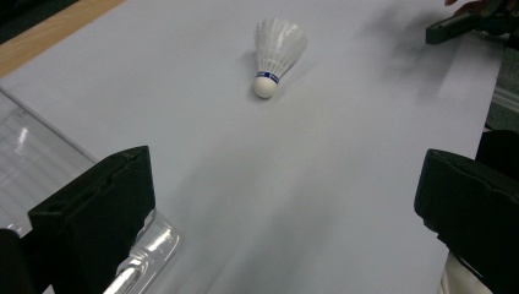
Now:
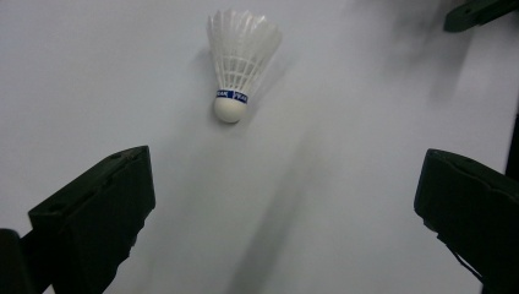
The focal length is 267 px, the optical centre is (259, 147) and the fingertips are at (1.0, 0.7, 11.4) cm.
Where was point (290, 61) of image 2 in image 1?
[312, 64]
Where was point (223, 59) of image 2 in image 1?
[264, 51]
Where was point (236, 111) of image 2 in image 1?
[270, 88]
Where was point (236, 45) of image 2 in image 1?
[275, 42]
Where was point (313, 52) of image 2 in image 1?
[330, 60]
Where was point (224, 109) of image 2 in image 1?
[261, 86]
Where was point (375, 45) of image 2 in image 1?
[377, 58]
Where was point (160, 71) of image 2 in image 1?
[215, 62]
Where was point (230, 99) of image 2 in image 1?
[267, 78]
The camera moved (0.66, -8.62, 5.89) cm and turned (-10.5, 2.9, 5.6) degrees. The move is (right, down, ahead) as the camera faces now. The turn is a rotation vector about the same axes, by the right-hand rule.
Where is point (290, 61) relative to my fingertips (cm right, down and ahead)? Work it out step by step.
Match in image 1: (312, 64)
Lens distortion: small
Corrected for the turn = (312, 64) rotated by (10.5, -2.9, -5.6) degrees = (290, 3)
Disparity in y = 3 - 61 = -58 px
Pixels from centre = 3 - 147 = -144 px
Depth = (focal length * move down - pixels from centre * move ahead) / disparity = (267 * (-8.62) - (-144) * 5.89) / (-58) = (-2301.54 - (-848.16)) / (-58) = -1453.38 / (-58) = 25.1 cm
Right of the camera = (x - centre x) * depth / focal length = (290 - 259) * 25.1 / 267 = 2.9 cm
Down from the camera = (y - centre y) * depth / focal length = (61 - 147) * 25.1 / 267 = -8.1 cm
Offset = (right, down, depth) - fingertips = (2.9, -8.1, 25.1) - (1.0, 0.7, 11.4) = (1.9, -8.8, 13.7) cm
Is that point where the fingertips would close? no
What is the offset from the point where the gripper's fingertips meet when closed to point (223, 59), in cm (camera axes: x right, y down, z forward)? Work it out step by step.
Match in image 1: (264, 51)
Lens distortion: small
Corrected for the turn = (264, 51) rotated by (10.5, -2.9, -5.6) degrees = (238, -8)
Disparity in y = -8 - 59 = -67 px
Pixels from centre = -8 - 147 = -155 px
Depth = (focal length * move down - pixels from centre * move ahead) / disparity = (267 * (-8.62) - (-155) * 5.89) / (-67) = (-2301.54 - (-912.95)) / (-67) = -1388.59 / (-67) = 20.7 cm
Right of the camera = (x - centre x) * depth / focal length = (223 - 259) * 20.7 / 267 = -2.8 cm
Down from the camera = (y - centre y) * depth / focal length = (59 - 147) * 20.7 / 267 = -6.8 cm
Offset = (right, down, depth) - fingertips = (-2.8, -6.8, 20.7) - (1.0, 0.7, 11.4) = (-3.8, -7.5, 9.3) cm
Is that point where the fingertips would close? no
